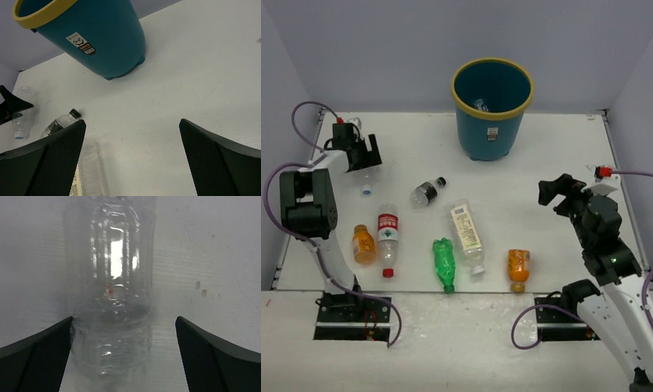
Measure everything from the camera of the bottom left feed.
Looking through the camera, point (44,387) is about 10.0 centimetres away.
The photo places point (154,245) at a depth of 16.8 centimetres.
From where the picture was taken, point (50,283) is about 16.0 centimetres away.
The estimated distance from point (191,373) to point (59,227) is 15.1 centimetres.
